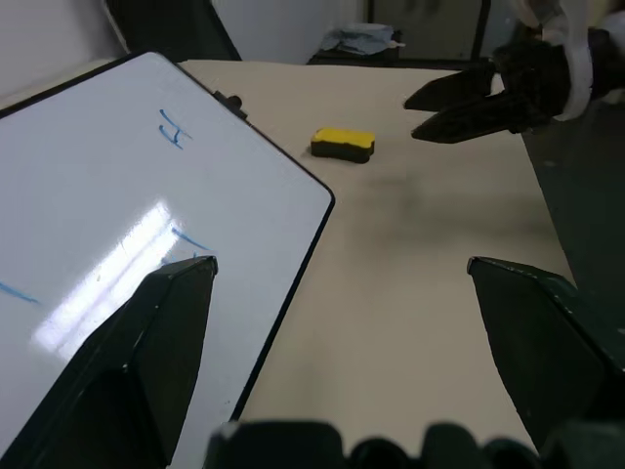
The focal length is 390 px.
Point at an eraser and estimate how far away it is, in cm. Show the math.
Location: (342, 145)
Edges: (311, 141), (373, 148)
Apparent span = sqrt((373 - 311)^2 + (148 - 141)^2) = 62 px
Physical span: about 7.1 cm
Depth = focal length * physical span / apparent span = 390 * 7.1 / 62 = 44.7 cm
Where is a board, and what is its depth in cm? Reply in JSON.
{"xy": [116, 196], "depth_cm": 22.3}
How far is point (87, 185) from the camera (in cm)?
21.6
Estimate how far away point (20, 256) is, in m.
0.178
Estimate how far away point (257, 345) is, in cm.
22.5
